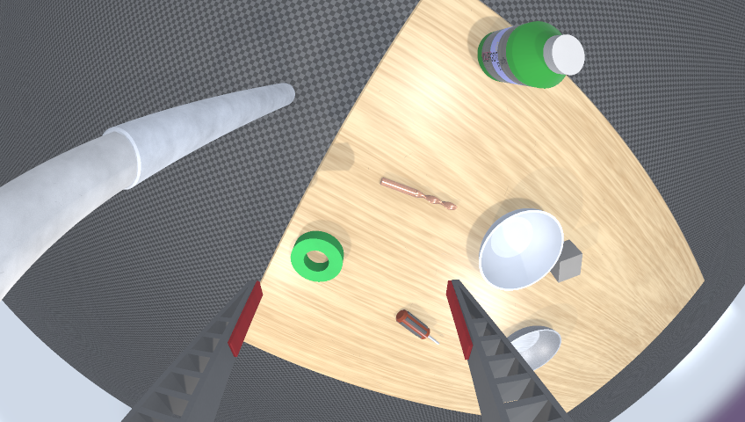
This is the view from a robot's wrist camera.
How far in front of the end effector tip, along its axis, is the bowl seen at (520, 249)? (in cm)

The fingertips would come level with the bowl seen at (520, 249) after a forward move of 22.2 centimeters.

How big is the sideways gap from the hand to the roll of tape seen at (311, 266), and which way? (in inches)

The side-to-side move that centers the gripper on the roll of tape seen at (311, 266) is 2.7 inches to the left.

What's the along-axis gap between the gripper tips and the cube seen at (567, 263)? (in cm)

Along the gripper's pointing direction, the cube seen at (567, 263) lies ahead of the fingertips by 18.7 centimeters.

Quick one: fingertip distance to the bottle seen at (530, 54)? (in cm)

From the fingertips, the distance to the bottle seen at (530, 54) comes to 20.8 centimeters.

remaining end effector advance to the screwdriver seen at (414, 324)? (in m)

Projected onto the approach axis, the distance from the fingertips to the screwdriver seen at (414, 324) comes to 0.209 meters.

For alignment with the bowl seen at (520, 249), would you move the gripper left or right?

Aligning the TCP with the bowl seen at (520, 249) requires a shift to the right.

